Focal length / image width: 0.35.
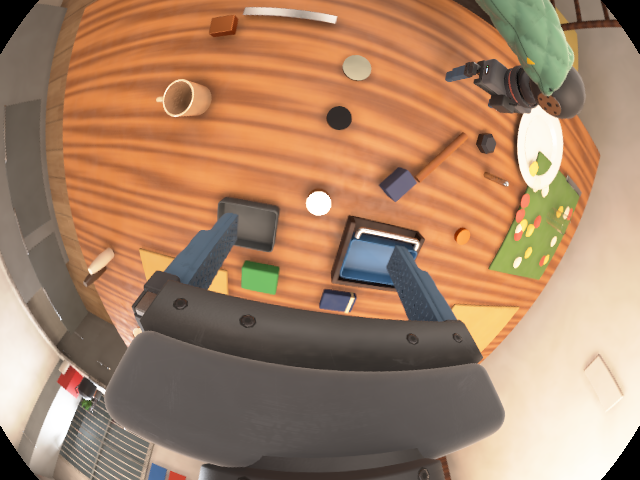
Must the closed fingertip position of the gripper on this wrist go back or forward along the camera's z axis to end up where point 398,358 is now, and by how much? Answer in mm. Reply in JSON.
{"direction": "back", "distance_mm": 98}

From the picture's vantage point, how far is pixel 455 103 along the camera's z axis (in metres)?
0.351

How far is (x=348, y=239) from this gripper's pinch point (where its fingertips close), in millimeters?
313

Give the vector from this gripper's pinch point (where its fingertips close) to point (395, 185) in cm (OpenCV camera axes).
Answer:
(14.5, -10.5, 24.4)

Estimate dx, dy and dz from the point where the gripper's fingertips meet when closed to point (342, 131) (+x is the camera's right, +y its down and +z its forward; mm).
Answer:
(45, -210, 239)

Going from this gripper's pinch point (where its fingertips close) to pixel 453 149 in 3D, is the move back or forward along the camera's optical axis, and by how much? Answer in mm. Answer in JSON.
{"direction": "forward", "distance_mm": 229}

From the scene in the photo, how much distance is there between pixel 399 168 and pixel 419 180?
0.156ft

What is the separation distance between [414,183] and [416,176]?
0.085 feet

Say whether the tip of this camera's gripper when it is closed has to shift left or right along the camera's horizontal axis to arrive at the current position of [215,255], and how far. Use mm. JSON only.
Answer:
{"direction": "left", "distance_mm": 52}

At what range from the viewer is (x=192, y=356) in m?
0.041

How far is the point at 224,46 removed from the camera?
293 millimetres

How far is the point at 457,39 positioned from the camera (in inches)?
10.75

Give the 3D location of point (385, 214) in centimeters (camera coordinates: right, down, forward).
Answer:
(14.5, -5.6, 47.6)

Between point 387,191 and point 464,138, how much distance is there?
0.221 m

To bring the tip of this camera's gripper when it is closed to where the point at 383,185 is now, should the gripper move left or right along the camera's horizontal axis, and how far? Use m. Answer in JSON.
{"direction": "right", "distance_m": 0.127}

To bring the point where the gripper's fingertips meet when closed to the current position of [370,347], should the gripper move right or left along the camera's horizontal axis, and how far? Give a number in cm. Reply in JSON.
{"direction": "right", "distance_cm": 1.6}

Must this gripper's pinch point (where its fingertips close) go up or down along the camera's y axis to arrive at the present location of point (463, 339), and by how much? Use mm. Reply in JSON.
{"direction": "down", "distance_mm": 35}

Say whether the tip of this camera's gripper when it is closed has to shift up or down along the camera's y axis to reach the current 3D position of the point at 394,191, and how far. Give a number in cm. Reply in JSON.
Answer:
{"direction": "up", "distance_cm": 9.4}

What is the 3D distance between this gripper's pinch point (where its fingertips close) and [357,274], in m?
0.379

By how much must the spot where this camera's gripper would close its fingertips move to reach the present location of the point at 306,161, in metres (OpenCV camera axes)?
(-0.025, -0.156, 0.267)
